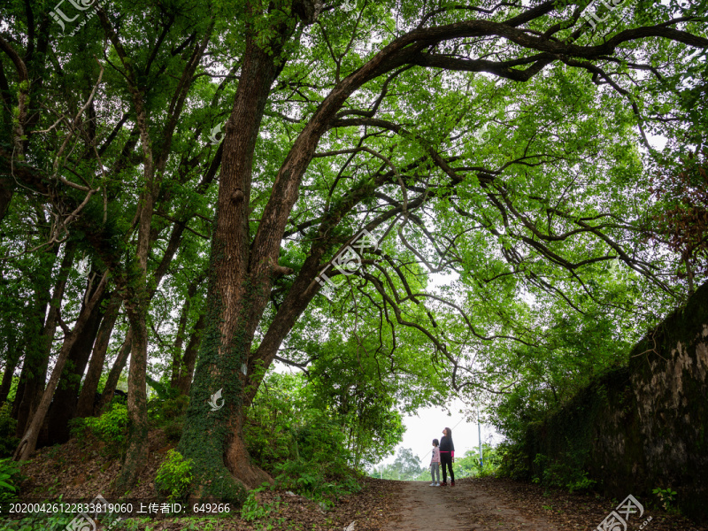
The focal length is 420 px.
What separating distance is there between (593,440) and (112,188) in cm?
924

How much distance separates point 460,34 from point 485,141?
3901 mm

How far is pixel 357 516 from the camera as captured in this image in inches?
243

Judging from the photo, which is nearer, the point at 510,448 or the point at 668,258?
the point at 668,258

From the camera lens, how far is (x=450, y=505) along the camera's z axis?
7375mm

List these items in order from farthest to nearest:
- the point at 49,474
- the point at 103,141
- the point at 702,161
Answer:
1. the point at 103,141
2. the point at 49,474
3. the point at 702,161

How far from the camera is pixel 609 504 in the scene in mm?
6005

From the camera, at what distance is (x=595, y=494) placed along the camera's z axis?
6.61 meters

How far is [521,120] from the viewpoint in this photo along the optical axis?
8570mm

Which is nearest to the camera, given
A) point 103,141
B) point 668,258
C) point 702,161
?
point 702,161

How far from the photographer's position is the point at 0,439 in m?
9.71

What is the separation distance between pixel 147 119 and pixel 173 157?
2.21 metres

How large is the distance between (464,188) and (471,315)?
18.3ft

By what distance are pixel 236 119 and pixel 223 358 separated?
12.9 ft

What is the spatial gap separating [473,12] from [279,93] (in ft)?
16.2

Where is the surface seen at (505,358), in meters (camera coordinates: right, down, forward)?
(3.72, 2.29, 10.37)

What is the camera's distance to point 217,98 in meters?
10.7

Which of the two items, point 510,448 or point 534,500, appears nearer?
point 534,500

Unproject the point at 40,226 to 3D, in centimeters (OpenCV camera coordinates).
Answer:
(-576, -72, 767)

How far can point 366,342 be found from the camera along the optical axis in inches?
475

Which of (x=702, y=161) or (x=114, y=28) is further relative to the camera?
(x=114, y=28)

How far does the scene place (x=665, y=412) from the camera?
5293mm

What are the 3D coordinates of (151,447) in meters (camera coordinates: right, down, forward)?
(-3.80, 3.42, 7.87)
